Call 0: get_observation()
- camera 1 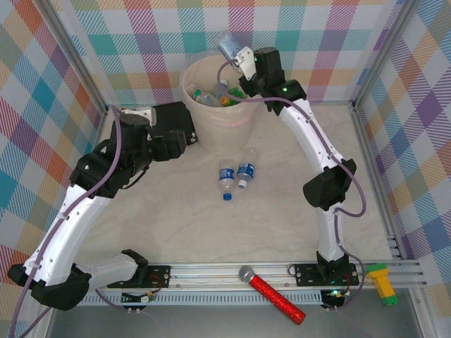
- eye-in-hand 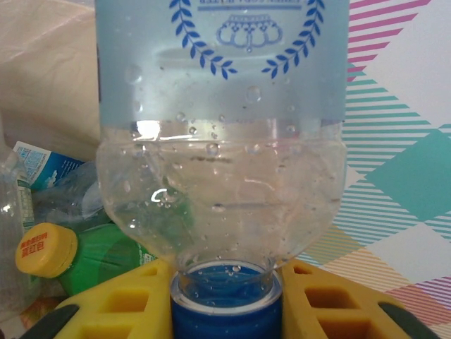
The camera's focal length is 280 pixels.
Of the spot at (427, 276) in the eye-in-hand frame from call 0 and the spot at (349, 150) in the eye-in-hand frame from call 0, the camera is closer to the spot at (349, 150) in the eye-in-hand frame from call 0.
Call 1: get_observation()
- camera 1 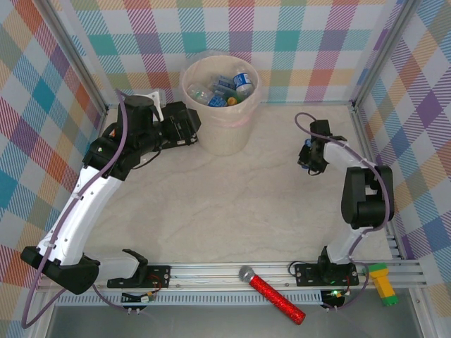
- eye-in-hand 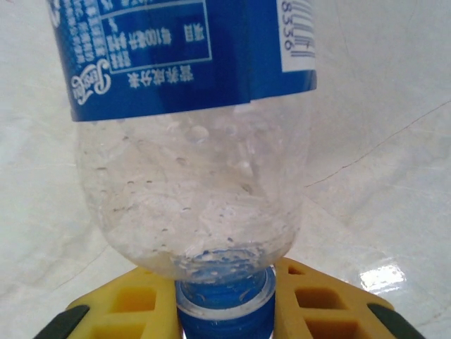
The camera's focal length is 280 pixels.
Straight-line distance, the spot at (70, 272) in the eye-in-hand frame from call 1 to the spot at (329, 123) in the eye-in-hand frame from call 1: 0.17m.
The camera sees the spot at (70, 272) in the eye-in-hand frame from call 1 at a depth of 0.16m.
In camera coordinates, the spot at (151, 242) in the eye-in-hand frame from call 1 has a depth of 0.06m.
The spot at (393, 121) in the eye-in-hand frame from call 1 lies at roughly 0.12m from the camera.
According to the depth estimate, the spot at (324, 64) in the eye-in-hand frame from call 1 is 0.12m from the camera.
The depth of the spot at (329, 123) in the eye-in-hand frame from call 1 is 0.12m.
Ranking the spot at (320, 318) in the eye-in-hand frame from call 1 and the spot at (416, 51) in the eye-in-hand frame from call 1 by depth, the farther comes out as the spot at (416, 51) in the eye-in-hand frame from call 1.
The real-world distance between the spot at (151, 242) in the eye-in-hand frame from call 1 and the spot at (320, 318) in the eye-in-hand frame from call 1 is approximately 0.04m.
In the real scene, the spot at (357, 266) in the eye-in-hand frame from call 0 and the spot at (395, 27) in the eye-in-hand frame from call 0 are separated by 0.33m, point to point.
